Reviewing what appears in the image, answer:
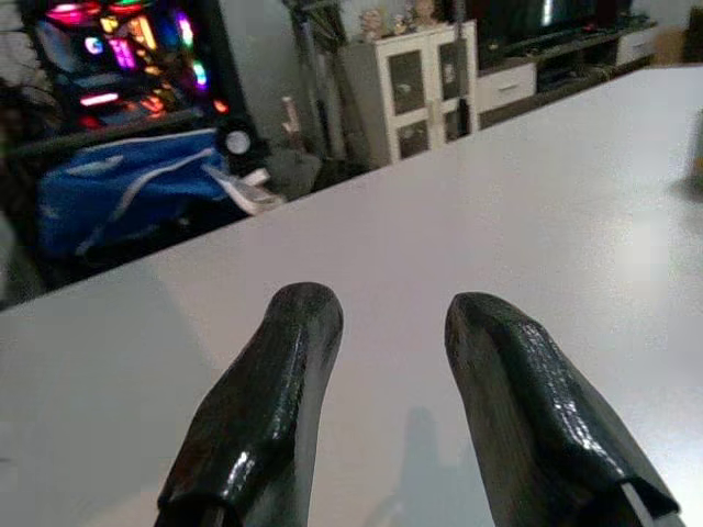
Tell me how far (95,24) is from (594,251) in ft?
3.806

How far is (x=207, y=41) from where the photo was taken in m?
1.075

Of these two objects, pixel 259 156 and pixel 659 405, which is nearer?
pixel 659 405

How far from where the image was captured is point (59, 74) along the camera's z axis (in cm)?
99.3

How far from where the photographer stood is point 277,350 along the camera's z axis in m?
0.071

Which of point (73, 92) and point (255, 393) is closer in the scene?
point (255, 393)

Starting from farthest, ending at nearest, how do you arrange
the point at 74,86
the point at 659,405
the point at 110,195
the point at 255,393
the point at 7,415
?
the point at 74,86 → the point at 110,195 → the point at 7,415 → the point at 659,405 → the point at 255,393

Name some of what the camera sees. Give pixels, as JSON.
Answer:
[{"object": "white cabinet", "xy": [422, 89]}]

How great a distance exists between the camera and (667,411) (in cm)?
24.9

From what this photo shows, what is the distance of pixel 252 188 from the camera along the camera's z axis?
768 millimetres

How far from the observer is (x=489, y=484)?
0.250 ft

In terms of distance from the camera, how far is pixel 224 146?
3.139 feet

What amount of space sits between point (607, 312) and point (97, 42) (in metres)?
1.193

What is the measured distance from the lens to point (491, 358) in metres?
0.076

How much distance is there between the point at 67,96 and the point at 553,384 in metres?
1.243

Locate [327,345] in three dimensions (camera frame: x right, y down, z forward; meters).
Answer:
(-0.006, 0.017, 0.090)

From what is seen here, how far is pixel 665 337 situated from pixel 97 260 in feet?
2.384

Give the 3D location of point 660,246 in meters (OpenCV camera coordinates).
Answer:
(0.281, -0.016, 0.405)
